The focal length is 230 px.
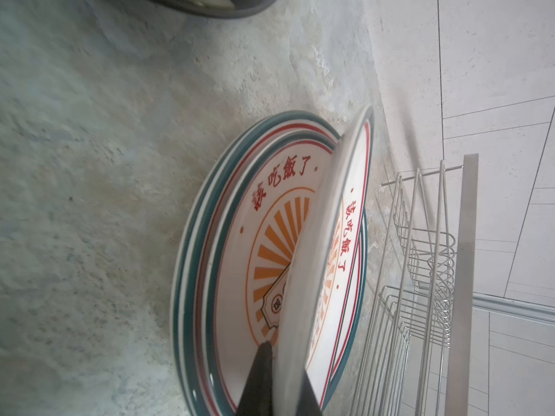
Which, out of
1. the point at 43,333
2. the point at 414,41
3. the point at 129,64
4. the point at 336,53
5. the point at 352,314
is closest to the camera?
the point at 43,333

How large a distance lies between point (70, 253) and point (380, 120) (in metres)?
0.39

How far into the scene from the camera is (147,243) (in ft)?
0.33

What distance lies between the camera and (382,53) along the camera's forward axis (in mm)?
362

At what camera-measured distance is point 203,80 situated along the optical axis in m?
0.12

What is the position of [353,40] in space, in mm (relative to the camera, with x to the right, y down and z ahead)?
(85, -176, 275)

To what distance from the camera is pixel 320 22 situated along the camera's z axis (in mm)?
217

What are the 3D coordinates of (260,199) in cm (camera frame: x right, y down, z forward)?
(-0.8, -0.3, 11.2)

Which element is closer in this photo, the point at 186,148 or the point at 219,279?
the point at 219,279

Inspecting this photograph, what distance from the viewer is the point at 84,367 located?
0.08m

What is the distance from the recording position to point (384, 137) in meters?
0.38

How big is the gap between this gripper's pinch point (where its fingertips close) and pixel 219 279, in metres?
0.04

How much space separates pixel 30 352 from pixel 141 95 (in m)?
0.10

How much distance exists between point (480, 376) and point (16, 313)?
87.8 cm

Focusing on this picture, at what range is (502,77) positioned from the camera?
1.081 feet

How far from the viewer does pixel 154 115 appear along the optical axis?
104 millimetres

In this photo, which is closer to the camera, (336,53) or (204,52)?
(204,52)

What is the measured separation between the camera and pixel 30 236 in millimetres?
73

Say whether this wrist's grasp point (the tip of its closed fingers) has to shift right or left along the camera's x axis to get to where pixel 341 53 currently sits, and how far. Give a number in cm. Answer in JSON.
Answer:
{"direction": "right", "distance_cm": 7.0}

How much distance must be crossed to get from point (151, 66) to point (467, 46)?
0.40 m

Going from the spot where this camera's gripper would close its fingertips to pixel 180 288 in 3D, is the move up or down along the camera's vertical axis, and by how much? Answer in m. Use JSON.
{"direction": "up", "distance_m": 0.029}

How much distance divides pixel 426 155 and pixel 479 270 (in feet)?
1.26

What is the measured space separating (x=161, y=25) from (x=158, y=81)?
0.02 m

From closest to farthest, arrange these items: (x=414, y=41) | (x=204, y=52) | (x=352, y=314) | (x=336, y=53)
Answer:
(x=204, y=52) < (x=352, y=314) < (x=336, y=53) < (x=414, y=41)

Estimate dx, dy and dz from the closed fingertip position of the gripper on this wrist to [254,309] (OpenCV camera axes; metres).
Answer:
(-0.009, -0.008, 0.023)

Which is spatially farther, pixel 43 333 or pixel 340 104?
pixel 340 104

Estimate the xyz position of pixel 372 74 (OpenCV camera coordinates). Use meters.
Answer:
(0.128, -0.167, 0.327)
